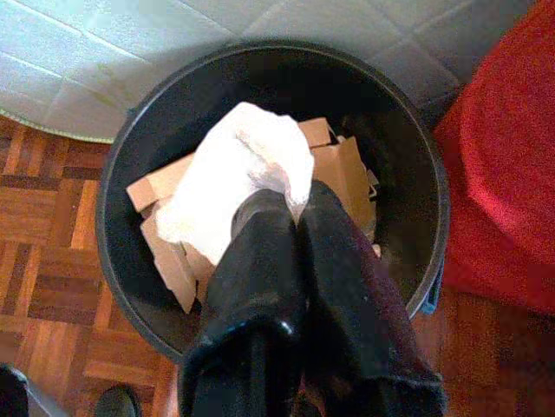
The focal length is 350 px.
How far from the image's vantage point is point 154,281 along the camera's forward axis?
0.34 m

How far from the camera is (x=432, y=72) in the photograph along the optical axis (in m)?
0.35

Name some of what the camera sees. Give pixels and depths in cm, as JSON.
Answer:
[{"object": "tissue", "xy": [234, 178], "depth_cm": 10.7}]

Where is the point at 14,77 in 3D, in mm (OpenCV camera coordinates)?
(-325, -161, 439)

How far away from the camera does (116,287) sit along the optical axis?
290mm

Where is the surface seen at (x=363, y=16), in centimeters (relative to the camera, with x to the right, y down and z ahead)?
(7.3, -15.4, 28.3)

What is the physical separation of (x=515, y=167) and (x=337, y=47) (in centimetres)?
18.3

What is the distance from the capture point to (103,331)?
22.86 inches

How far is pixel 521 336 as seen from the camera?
52.6 cm

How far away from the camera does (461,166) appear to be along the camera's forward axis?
290 mm

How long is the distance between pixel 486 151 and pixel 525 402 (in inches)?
18.24

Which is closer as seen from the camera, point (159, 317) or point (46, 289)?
point (159, 317)

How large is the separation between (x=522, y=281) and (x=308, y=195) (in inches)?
13.58

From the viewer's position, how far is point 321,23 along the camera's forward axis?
295 millimetres

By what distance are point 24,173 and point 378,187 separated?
0.65m

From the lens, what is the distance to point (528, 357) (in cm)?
52.0

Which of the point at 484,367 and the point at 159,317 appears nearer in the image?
the point at 159,317

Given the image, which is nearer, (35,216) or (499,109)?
(499,109)
